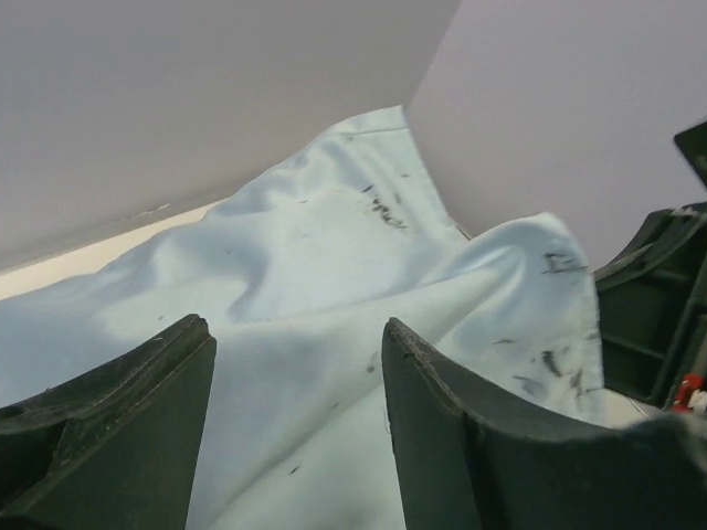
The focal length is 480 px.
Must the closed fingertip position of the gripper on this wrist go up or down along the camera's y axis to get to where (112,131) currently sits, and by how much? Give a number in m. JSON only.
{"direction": "up", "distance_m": 0.160}

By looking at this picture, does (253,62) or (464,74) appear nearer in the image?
(253,62)

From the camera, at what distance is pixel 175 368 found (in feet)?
0.346

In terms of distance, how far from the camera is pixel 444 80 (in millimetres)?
819

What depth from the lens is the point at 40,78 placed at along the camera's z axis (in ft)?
1.284

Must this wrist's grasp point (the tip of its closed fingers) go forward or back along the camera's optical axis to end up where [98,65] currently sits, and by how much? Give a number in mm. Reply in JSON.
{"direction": "forward", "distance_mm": 272}

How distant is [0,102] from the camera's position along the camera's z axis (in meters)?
0.382

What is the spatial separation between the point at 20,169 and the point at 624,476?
54.6 cm

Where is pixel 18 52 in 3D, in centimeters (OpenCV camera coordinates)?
(-27.3, -17.3, 36.4)

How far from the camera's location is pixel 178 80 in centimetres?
49.5

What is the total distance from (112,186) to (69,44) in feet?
0.610

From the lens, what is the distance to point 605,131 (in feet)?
2.225

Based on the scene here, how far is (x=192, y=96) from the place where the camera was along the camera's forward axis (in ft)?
1.715

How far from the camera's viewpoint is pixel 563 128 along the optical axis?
71.4 cm

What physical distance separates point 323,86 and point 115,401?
65.3 centimetres

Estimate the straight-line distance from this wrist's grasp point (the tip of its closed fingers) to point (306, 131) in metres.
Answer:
0.623

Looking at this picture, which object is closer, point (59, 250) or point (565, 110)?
point (59, 250)

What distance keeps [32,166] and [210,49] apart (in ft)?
0.713

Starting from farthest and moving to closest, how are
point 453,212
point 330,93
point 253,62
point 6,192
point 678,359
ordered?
point 453,212
point 330,93
point 253,62
point 6,192
point 678,359

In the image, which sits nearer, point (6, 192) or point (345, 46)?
point (6, 192)

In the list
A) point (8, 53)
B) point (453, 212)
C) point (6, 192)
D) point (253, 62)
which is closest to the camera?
point (8, 53)

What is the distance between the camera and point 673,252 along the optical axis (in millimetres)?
239

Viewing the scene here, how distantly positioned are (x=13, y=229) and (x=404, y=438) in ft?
1.791

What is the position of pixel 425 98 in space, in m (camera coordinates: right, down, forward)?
(0.125, -0.292, 0.857)

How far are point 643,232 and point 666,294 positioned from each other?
0.048 m

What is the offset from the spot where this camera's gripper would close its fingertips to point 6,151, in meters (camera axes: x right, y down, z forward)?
(-0.308, -0.126, 0.271)

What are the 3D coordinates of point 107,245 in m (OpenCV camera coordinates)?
(-0.311, -0.025, 0.577)
